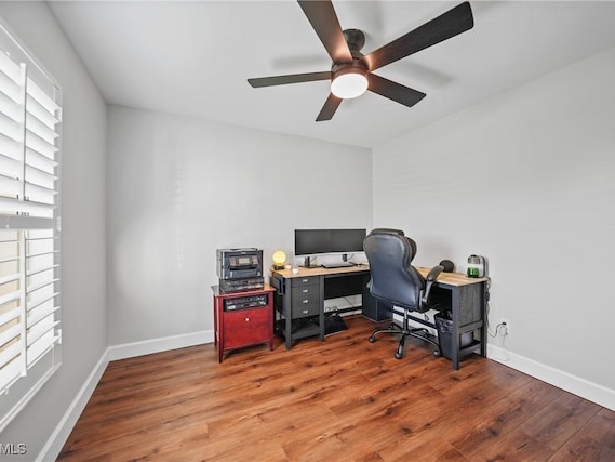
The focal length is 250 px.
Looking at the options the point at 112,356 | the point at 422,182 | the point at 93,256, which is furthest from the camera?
the point at 422,182

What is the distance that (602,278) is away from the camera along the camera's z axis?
188 cm

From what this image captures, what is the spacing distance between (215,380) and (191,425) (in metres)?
0.47

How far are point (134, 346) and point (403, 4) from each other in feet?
11.2

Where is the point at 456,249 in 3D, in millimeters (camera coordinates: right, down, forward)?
(1622, 203, 2807)

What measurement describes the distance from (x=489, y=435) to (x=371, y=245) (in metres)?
1.53

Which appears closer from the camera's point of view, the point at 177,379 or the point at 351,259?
the point at 177,379

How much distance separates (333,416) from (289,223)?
2.07 metres

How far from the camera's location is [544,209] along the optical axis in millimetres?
2158

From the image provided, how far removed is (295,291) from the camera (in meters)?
2.66

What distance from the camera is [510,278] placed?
93.1 inches

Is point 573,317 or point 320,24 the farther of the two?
point 573,317

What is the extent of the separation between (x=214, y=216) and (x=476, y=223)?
2.77 meters

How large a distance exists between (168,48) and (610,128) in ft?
10.2

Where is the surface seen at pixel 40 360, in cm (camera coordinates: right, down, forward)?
(-132, 64, 117)

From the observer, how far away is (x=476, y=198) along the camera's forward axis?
2.62m

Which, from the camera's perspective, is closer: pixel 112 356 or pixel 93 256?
pixel 93 256

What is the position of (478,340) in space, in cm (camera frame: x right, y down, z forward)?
(167, 107, 253)

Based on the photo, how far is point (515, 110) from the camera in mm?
2314

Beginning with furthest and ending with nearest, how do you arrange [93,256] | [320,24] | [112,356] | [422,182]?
[422,182] > [112,356] > [93,256] > [320,24]

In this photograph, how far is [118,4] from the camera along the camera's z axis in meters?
1.31

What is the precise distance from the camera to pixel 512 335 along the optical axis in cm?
234

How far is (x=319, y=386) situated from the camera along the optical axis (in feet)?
6.49
